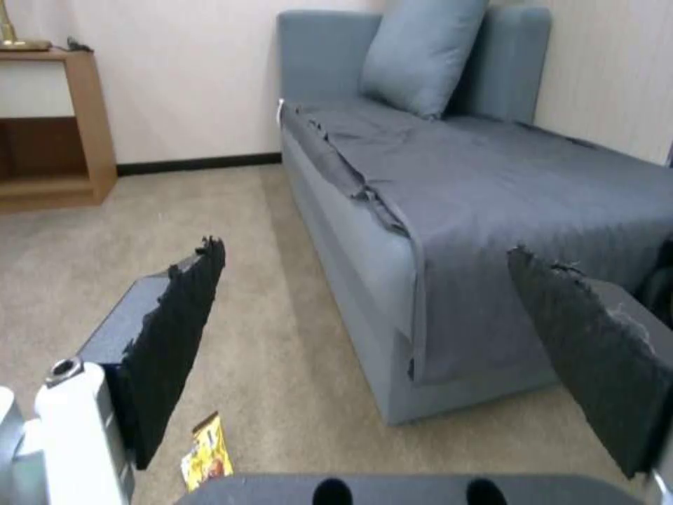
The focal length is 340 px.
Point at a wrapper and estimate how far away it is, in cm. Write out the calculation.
Pixel: (207, 452)
Edge pixels: (183, 457), (226, 446)
Size in pixels = sqrt((226 - 183)^2 + (457 - 446)^2) = 44 px
True size ≈ 7.6 cm
Depth = focal length * true size / size in pixels = 340 * 7.6 / 44 = 58.7 cm
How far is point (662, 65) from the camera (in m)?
0.83
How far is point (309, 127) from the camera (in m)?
1.07
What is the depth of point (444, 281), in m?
0.49
